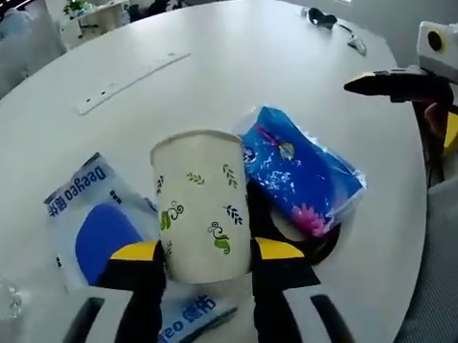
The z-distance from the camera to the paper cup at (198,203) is 10.0 centimeters.
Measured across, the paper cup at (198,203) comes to 4.9 centimeters.
